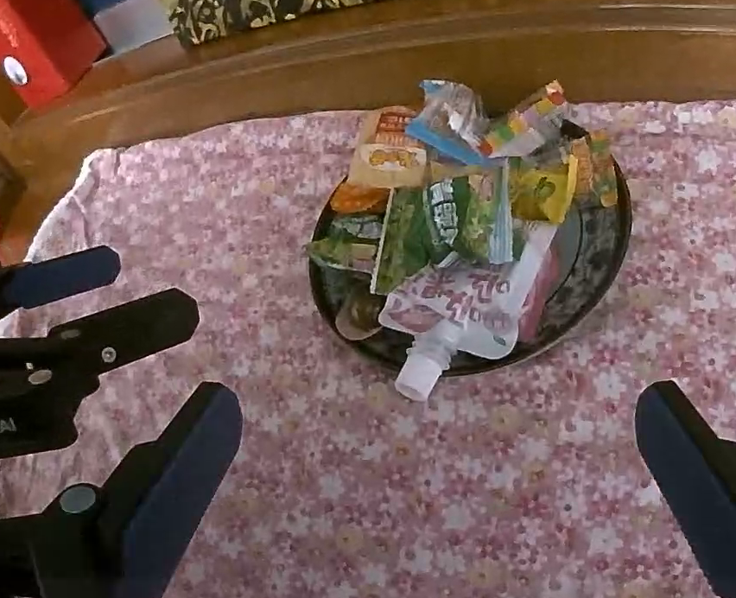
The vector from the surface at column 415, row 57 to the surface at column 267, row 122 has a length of 13.7 centimeters.
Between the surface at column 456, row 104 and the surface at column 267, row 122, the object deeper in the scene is the surface at column 267, row 122.
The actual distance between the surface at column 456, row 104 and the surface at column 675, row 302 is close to 15.5 centimeters.
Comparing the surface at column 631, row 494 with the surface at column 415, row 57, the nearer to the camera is the surface at column 631, row 494.
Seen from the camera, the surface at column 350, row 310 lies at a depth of 27.5 centimeters.
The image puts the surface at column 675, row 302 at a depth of 21.4 centimeters.
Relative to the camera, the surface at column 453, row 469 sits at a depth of 21.9 centimeters.
